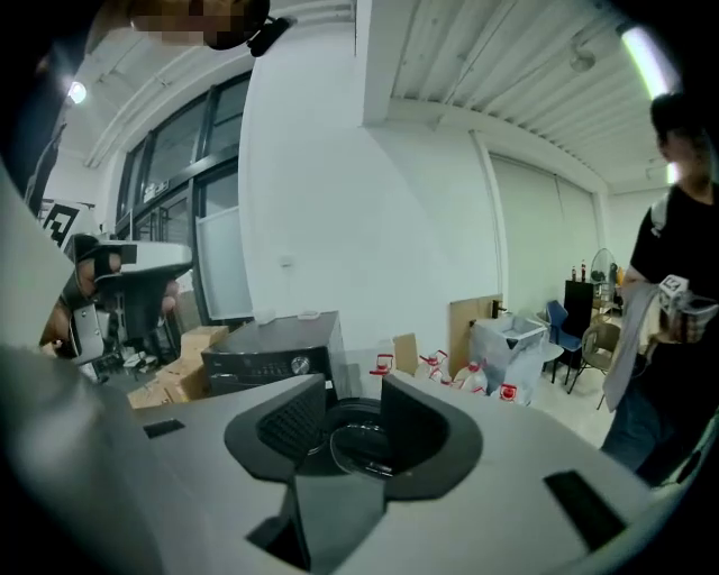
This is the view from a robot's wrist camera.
Query: Which has the larger depth value, the machine near (x=270, y=353) or the spot at pixel (x=303, y=240)?
(A) the spot at pixel (x=303, y=240)
(B) the machine near (x=270, y=353)
Result: A
Query: What is the distance between the camera and the spot at pixel (x=354, y=312)?
(A) 4.5 ft
(B) 2.2 ft
(C) 9.1 ft
Result: A
Query: Depth to the spot at pixel (x=363, y=156), please.
(A) 3.9 ft
(B) 7.0 ft
Result: A
Query: For the log: distance between the spot at pixel (x=270, y=211) and the machine near (x=270, y=353)?
(A) 3.9 ft
(B) 2.2 ft
Result: A
Query: How much distance separates the camera from the spot at pixel (x=270, y=211)?
(A) 4.1 ft
(B) 2.7 ft
Result: A
Query: The spot at pixel (x=326, y=193) — depth?
(A) 8.4 ft
(B) 4.0 ft
(C) 17.4 ft
Result: B
Query: Does the spot at pixel (x=492, y=341) lie beyond 6 ft of the camera?
(A) Yes
(B) No
Result: B
